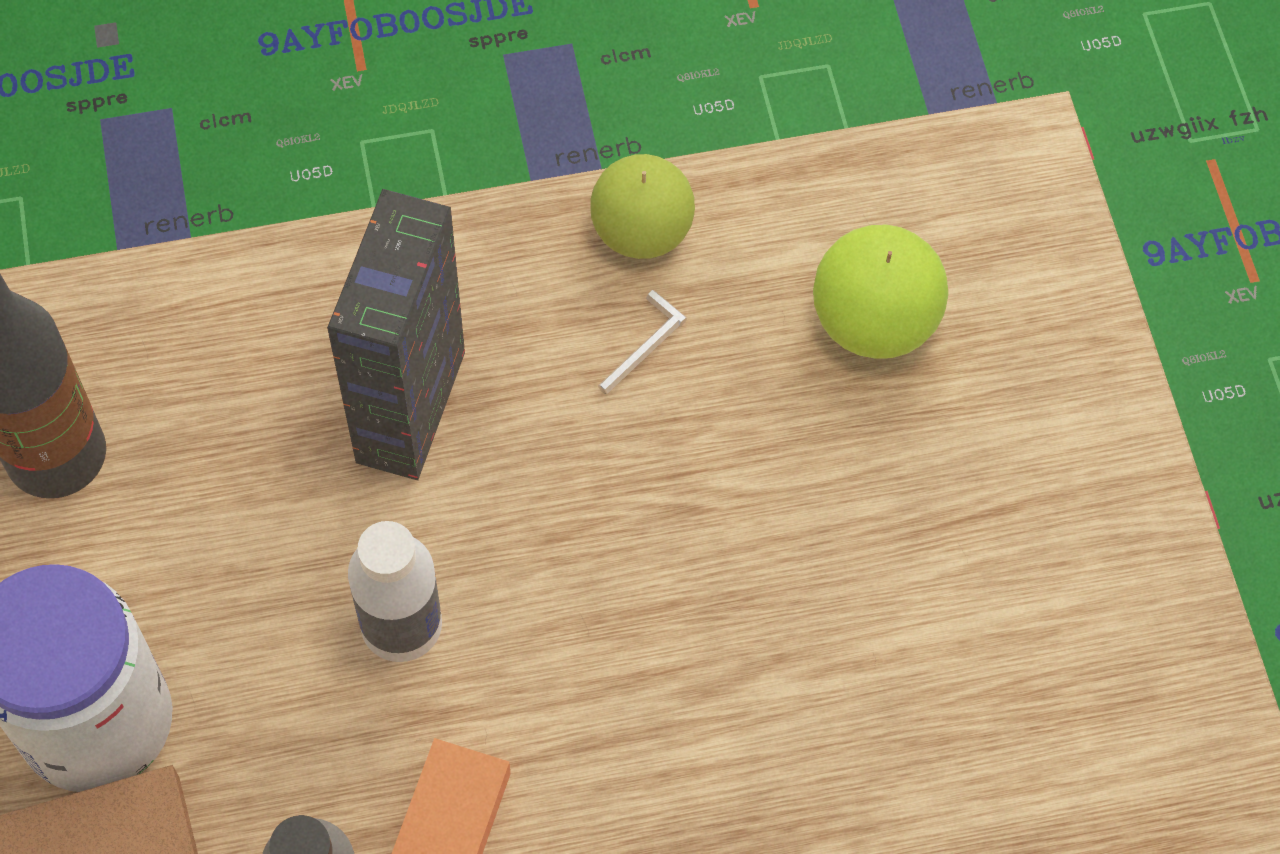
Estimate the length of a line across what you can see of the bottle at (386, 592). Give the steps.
True span: about 4.5 cm
Edges: (353, 600), (436, 582)
Span in the image = sqrt((436 - 353)^2 + (600 - 582)^2) = 85 px
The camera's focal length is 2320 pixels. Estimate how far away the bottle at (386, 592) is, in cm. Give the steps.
Depth = focal length * true span / span in the image = 2320 * 4.5 / 85 = 122.8 cm
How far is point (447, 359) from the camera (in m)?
1.353
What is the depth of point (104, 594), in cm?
118.5
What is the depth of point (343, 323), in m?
1.213
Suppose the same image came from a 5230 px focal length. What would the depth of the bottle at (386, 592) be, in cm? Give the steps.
Depth = focal length * true span / span in the image = 5230 * 4.5 / 85 = 276.9 cm
